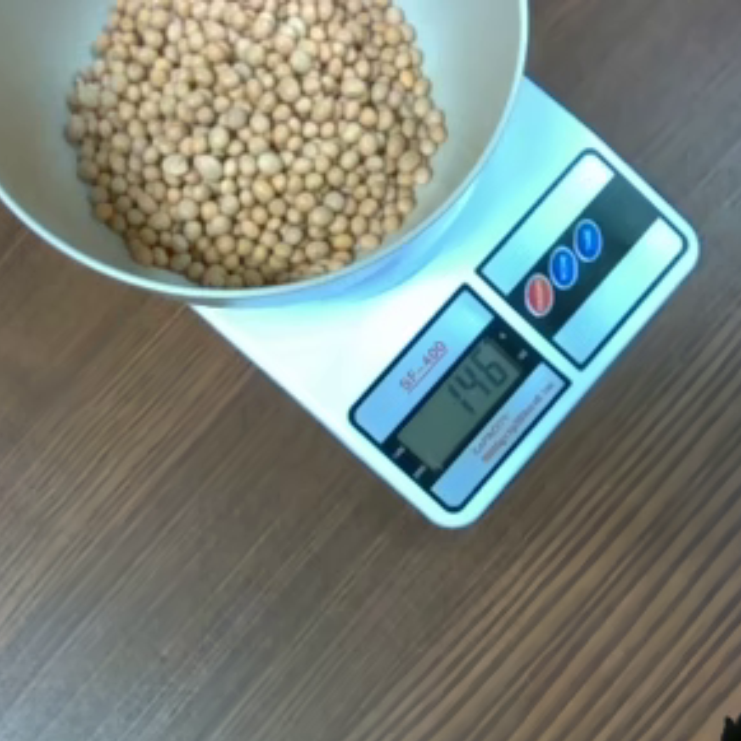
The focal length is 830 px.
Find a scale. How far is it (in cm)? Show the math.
Pixel: (444, 360)
Edges: (325, 425), (589, 131)
Apparent span = sqrt((589 - 325)^2 + (425 - 131)^2) = 395 px
Real span: about 15.0 cm
Depth = focal length * real span / apparent span = 830 * 15.0 / 395 = 31.5 cm
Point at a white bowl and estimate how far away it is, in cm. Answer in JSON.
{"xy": [14, 42], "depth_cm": 25.4}
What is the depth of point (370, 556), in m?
0.317
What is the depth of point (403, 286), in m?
0.304
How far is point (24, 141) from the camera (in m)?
0.254
